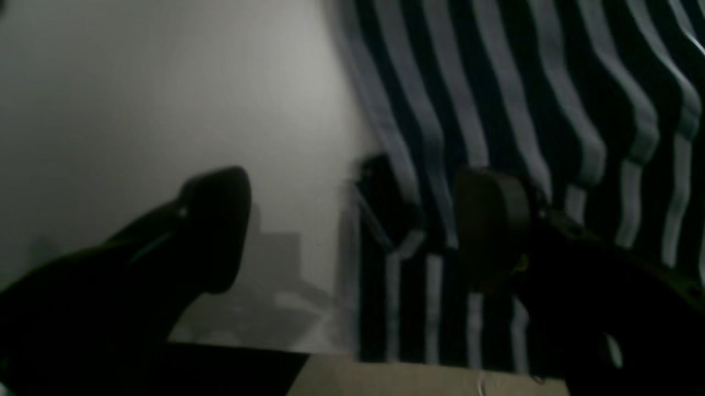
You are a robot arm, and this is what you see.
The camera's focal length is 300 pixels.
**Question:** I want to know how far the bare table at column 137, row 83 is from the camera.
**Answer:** 7.8 inches.

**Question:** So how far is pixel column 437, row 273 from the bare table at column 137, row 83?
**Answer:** 9.2 inches.

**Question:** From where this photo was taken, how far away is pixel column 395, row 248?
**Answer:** 7.7 inches.

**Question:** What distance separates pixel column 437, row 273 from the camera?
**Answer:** 7.6 inches.

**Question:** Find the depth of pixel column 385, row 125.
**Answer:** 7.3 inches.

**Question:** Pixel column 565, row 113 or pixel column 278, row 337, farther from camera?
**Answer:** Pixel column 278, row 337.

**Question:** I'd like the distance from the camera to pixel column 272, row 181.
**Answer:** 7.8 inches.

